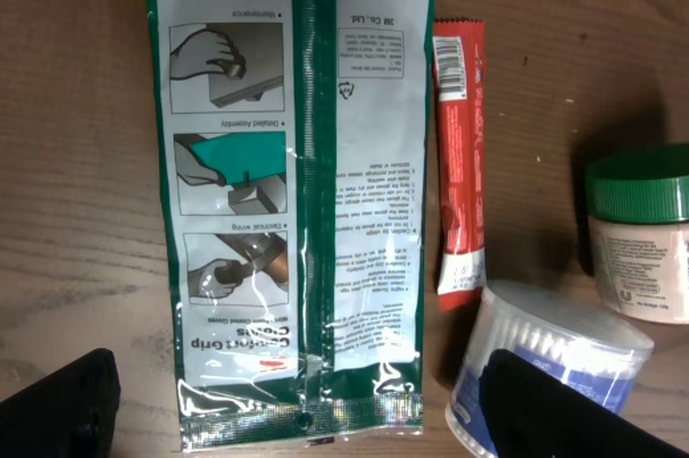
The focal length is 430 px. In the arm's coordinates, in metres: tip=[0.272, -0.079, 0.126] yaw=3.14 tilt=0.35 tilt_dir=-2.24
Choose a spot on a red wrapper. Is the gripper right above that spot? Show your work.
Red wrapper: at (459, 35)
Spot straight below the gripper: (244, 245)
Offset right in the picture ≈ 0.113 m
Offset up in the picture ≈ 0.104 m
Picture right, in the arm's axes = (cos(yaw), sin(yaw)) = (cos(3.14), sin(3.14)) = (-1.000, 0.002)
Picture up, in the arm's axes = (-sin(yaw), cos(yaw)) = (-0.002, -1.000)
Move = offset right * picture right + offset up * picture up = 0.113 * (-1.000, 0.002) + 0.104 * (-0.002, -1.000) = (-0.113, -0.104) m
New position = tip + move = (0.272, -0.079) + (-0.113, -0.104) = (0.159, -0.183) m
Length of the move = sqrt((-0.113)^2 + (-0.104)^2) = 0.154 m
Lined up (within 0.02 m)? 0.154 >= 0.02, so no
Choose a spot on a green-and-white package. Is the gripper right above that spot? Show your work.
Green-and-white package: at (293, 58)
Spot straight below the gripper: (244, 245)
Offset right in the picture ≈ 0.023 m
Offset up in the picture ≈ 0.087 m
Picture right, in the arm's axes = (cos(yaw), sin(yaw)) = (cos(3.14), sin(3.14)) = (-1.000, 0.002)
Picture up, in the arm's axes = (-sin(yaw), cos(yaw)) = (-0.002, -1.000)
Move = offset right * picture right + offset up * picture up = 0.023 * (-1.000, 0.002) + 0.087 * (-0.002, -1.000) = (-0.023, -0.087) m
New position = tip + move = (0.272, -0.079) + (-0.023, -0.087) = (0.249, -0.166) m
Length of the move = sqrt((-0.023)^2 + (-0.087)^2) = 0.090 m
Lined up (within 0.02 m)? 0.090 >= 0.02, so no
